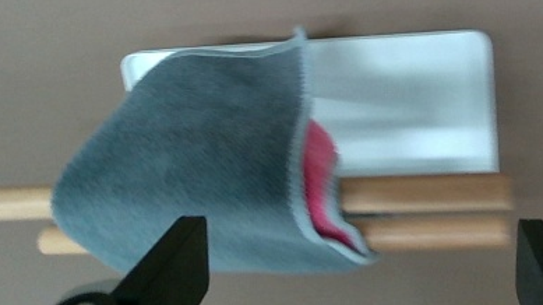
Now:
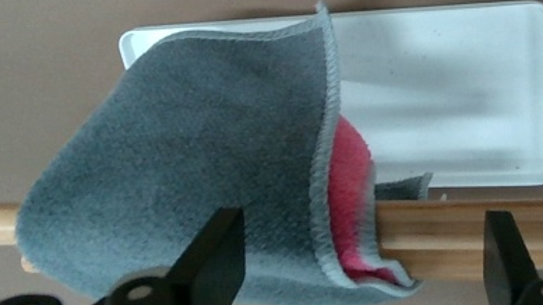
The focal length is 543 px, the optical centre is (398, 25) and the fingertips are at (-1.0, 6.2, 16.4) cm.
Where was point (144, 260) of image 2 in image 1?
[157, 223]
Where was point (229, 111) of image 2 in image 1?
[224, 110]
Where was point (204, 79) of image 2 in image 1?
[203, 86]
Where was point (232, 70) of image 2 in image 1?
[226, 80]
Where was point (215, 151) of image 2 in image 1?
[214, 138]
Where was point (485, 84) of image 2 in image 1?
[434, 98]
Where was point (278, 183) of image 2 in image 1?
[263, 159]
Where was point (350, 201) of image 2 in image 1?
[320, 173]
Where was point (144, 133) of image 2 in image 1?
[156, 126]
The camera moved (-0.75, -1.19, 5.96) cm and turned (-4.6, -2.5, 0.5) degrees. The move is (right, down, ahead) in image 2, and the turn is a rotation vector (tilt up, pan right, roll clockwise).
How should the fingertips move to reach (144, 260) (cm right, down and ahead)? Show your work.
Same point in image 1: (157, 223)
Lens distortion: small
With the camera's turn undone = (157, 223) rotated by (4.6, 2.5, -0.5) degrees = (192, 174)
Shift in y = 174 - 260 = -86 px
Pixels from centre = 174 - 25 = 149 px
Depth = (focal length * move down - pixels from centre * move ahead) / shift = (543 * (-1.19) - 149 * 5.96) / (-86) = (-646.17 - 888.04) / (-86) = -1534.21 / (-86) = 17.8 cm
Right of the camera = (x - centre x) * depth / focal length = (144 - 398) * 17.8 / 543 = -8.3 cm
Down from the camera = (y - centre y) * depth / focal length = (260 - 25) * 17.8 / 543 = 7.7 cm
From the fingertips = (right, down, depth) - fingertips = (-8.3, 7.7, 17.8) - (-1.0, 6.2, 16.4) = (-7.3, 1.5, 1.4) cm
If I closed now, would that point be between the fingertips? no
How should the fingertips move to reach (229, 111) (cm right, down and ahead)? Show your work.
Same point in image 1: (224, 110)
Lens distortion: small
With the camera's turn undone = (224, 110) rotated by (4.6, 2.5, -0.5) degrees = (252, 66)
Shift in y = 66 - 111 = -45 px
Pixels from centre = 66 - 25 = 41 px
Depth = (focal length * move down - pixels from centre * move ahead) / shift = (543 * (-1.19) - 41 * 5.96) / (-45) = (-646.17 - 244.36) / (-45) = -890.53 / (-45) = 19.8 cm
Right of the camera = (x - centre x) * depth / focal length = (229 - 398) * 19.8 / 543 = -6.2 cm
Down from the camera = (y - centre y) * depth / focal length = (111 - 25) * 19.8 / 543 = 3.1 cm
From the fingertips = (right, down, depth) - fingertips = (-6.2, 3.1, 19.8) - (-1.0, 6.2, 16.4) = (-5.2, -3.1, 3.4) cm
If I closed now, would that point be between the fingertips? no
